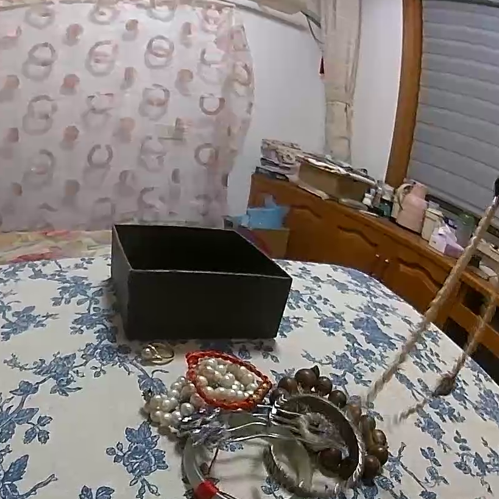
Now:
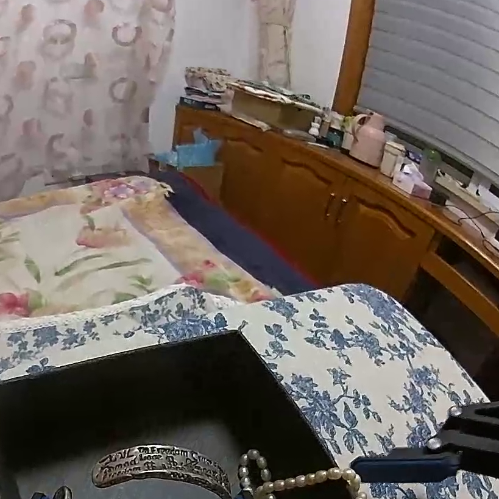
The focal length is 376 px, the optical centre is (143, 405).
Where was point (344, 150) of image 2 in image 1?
[392, 218]
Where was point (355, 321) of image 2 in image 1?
[334, 277]
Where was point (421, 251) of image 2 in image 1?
[450, 303]
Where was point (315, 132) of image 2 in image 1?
[368, 202]
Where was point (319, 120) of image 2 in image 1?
[373, 192]
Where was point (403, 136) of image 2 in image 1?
[445, 205]
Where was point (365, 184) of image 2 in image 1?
[406, 246]
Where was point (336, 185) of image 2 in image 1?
[381, 248]
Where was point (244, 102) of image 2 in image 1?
[307, 173]
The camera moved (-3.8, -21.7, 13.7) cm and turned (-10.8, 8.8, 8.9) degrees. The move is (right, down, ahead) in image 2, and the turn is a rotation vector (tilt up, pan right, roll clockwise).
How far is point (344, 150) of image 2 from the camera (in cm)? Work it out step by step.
Match in image 1: (392, 218)
Lens distortion: too large to triangulate
Depth ≈ 120.4 cm
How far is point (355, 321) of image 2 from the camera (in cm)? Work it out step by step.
Match in image 1: (334, 277)
Lens distortion: too large to triangulate
Depth ≈ 30.2 cm
